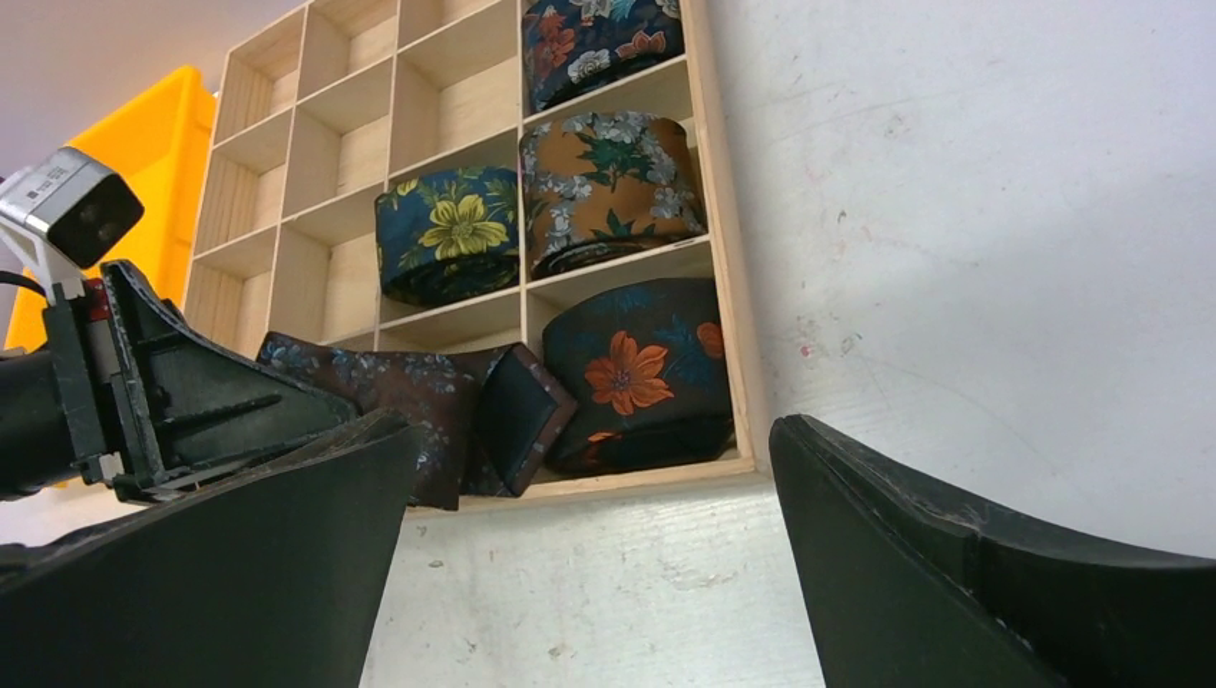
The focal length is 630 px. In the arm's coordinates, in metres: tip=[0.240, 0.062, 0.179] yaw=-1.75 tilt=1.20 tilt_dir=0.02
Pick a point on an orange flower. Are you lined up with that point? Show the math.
Orange flower: pixel (623, 376)
Going straight down, the gripper lands at: (739, 464)
Offset right in the picture ~ -0.047 m
Offset up in the picture ~ 0.040 m
Picture right, in the arm's axes = (cos(yaw), sin(yaw)) = (cos(-1.75), sin(-1.75)) = (-0.178, -0.984)
Picture up, in the arm's axes = (-sin(yaw), cos(yaw)) = (0.984, -0.178)
Move = offset right * picture right + offset up * picture up = -0.047 * (-0.178, -0.984) + 0.040 * (0.984, -0.178) = (0.048, 0.039) m
Goal = tip + move = (0.240, 0.062) + (0.048, 0.039) = (0.288, 0.101) m
Length of the move = sqrt(0.048**2 + 0.039**2) = 0.062 m
Lined up (within 0.02 m)? 0.062 >= 0.02, so no
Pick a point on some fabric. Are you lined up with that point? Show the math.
Fabric: pixel (614, 207)
Going straight down, the gripper lands at: (739, 464)
Offset right in the picture ~ -0.054 m
Offset up in the picture ~ 0.131 m
Picture right, in the arm's axes = (cos(yaw), sin(yaw)) = (cos(-1.75), sin(-1.75)) = (-0.178, -0.984)
Picture up, in the arm's axes = (-sin(yaw), cos(yaw)) = (0.984, -0.178)
Move = offset right * picture right + offset up * picture up = -0.054 * (-0.178, -0.984) + 0.131 * (0.984, -0.178) = (0.139, 0.030) m
Goal = tip + move = (0.240, 0.062) + (0.139, 0.030) = (0.379, 0.092) m
Length of the move = sqrt(0.139**2 + 0.030**2) = 0.142 m
Lined up (within 0.02 m)? 0.142 >= 0.02, so no
